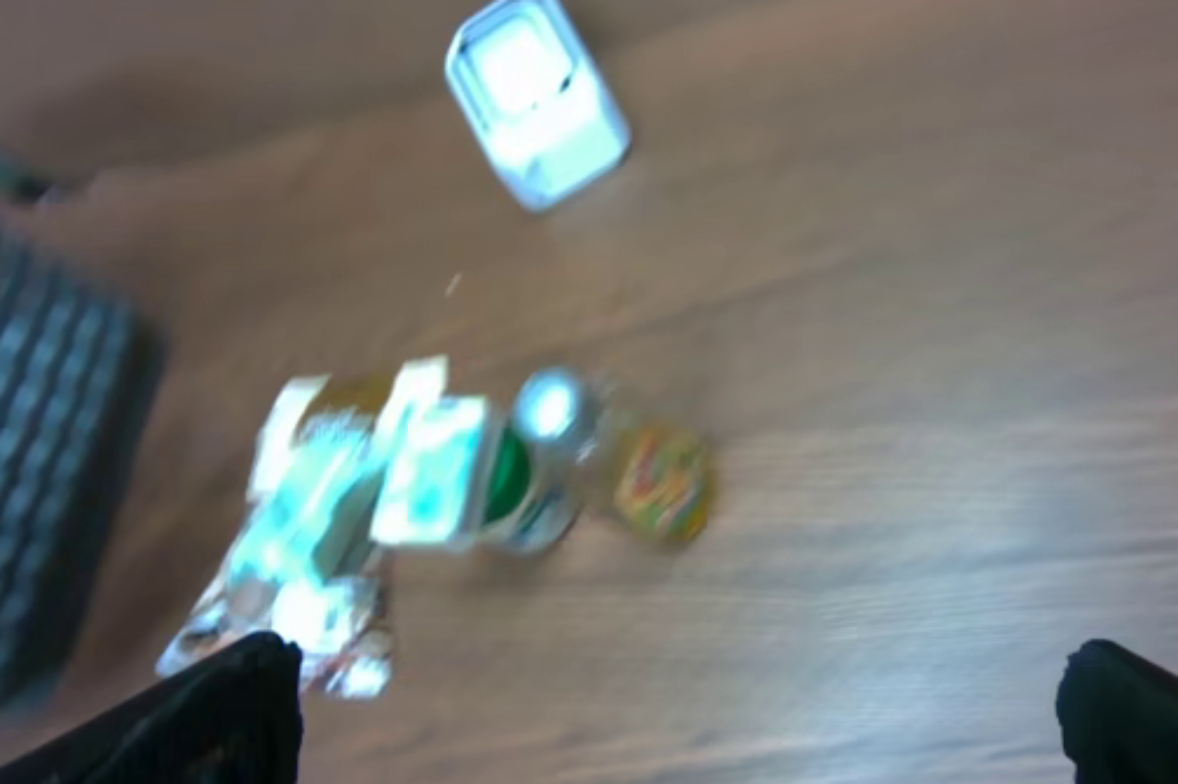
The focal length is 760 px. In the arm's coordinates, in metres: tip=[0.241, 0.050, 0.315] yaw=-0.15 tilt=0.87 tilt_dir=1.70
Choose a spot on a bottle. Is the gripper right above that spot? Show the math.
Bottle: pixel (642, 459)
Going straight down, the gripper lands at: (898, 705)
Error right in the image ≈ -0.103 m
Error up in the image ≈ 0.109 m
Image right, in the arm's axes = (cos(yaw), sin(yaw)) = (cos(-0.15), sin(-0.15)) = (0.989, -0.149)
Image up, in the arm's axes = (-sin(yaw), cos(yaw)) = (0.149, 0.989)
Move = error right × image right + error up × image up = -0.103 × (0.989, -0.149) + 0.109 × (0.149, 0.989) = (-0.086, 0.123) m
New position = tip + move = (0.241, 0.050) + (-0.086, 0.123) = (0.155, 0.173) m
Distance to move = √((-0.086)² + 0.123²) = 0.150 m
Lined up (within 0.02 m)? 0.150 ≥ 0.02, so no
